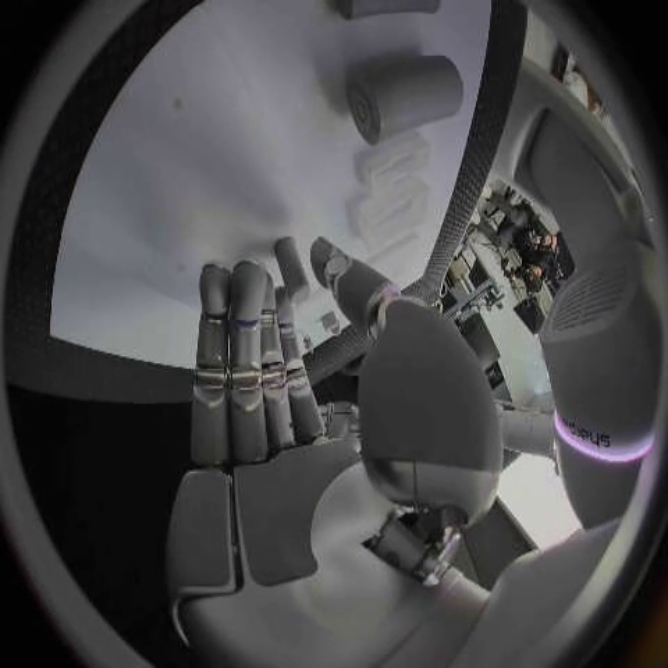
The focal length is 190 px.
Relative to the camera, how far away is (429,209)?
18.9cm

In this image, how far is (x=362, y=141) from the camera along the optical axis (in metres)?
0.100

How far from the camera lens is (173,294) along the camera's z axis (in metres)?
0.109

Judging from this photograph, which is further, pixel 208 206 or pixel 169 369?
pixel 169 369

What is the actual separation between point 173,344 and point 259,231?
0.141 metres

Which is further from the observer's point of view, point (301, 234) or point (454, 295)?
point (454, 295)

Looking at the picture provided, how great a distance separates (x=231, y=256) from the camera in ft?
0.382

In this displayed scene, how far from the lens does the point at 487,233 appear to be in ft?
5.086

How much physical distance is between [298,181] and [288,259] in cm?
4.2

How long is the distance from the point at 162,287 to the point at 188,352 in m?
0.114

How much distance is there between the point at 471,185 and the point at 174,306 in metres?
0.362

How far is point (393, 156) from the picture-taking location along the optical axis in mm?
117

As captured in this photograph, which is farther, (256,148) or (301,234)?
(301,234)

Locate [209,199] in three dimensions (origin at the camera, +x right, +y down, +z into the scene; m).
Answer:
(-0.066, -0.059, 0.080)

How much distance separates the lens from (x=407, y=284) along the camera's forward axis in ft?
1.175

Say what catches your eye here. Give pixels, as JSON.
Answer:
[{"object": "grey cylinder", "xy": [404, 95]}]

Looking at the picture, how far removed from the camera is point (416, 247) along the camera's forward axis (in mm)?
249

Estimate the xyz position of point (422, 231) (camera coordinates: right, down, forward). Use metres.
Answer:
(0.127, -0.110, 0.222)
